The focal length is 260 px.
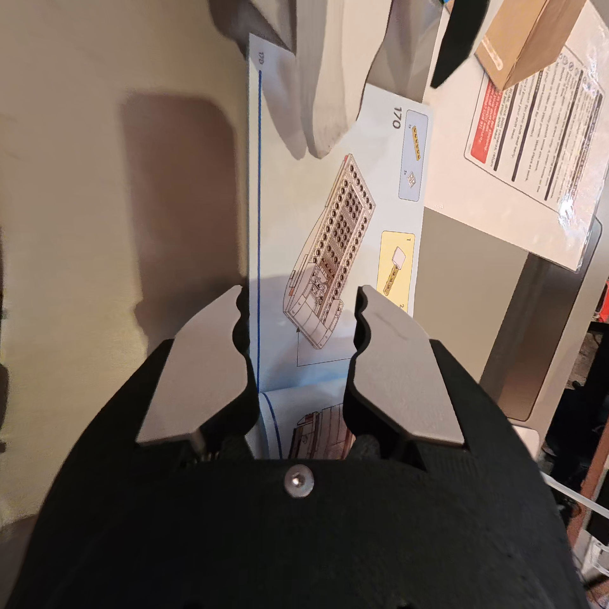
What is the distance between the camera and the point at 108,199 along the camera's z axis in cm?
11.4

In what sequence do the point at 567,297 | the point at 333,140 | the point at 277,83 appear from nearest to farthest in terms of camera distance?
the point at 333,140 → the point at 277,83 → the point at 567,297

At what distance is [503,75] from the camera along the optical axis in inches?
7.67

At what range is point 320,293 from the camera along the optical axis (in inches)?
6.39

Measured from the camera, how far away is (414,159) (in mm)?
177

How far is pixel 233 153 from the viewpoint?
132 mm

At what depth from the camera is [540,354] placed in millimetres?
301

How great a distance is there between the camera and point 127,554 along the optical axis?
0.041m

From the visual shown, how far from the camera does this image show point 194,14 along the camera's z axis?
11.6 cm

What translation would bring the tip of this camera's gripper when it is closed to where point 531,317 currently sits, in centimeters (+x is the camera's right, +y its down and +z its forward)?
(24.8, 2.2, 13.3)

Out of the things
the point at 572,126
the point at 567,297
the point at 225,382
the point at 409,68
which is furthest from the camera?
the point at 567,297

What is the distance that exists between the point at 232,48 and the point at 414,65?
119mm

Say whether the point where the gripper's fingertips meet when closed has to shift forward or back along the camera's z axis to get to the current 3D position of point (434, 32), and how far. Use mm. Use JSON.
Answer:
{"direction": "forward", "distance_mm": 24}

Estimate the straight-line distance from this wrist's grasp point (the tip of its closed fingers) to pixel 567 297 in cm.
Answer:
35.2

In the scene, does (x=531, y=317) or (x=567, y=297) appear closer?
(x=531, y=317)

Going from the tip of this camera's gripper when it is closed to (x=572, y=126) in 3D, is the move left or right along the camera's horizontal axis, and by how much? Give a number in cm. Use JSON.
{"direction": "right", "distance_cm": 26.2}

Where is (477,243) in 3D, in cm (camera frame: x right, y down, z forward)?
(15.0, -5.3, 22.2)

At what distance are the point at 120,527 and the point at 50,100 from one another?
0.150 metres

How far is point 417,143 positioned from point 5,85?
0.208 metres

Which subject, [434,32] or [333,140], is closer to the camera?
[333,140]

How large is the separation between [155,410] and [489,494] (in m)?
0.079

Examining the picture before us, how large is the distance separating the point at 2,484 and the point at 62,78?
0.176 metres

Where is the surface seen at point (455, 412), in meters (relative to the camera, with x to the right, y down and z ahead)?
(0.039, 0.028, 0.067)

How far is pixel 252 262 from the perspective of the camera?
0.464ft

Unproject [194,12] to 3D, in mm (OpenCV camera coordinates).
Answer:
(-50, -132, 116)

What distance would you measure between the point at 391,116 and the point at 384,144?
0.018 meters

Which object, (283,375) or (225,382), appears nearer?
(225,382)
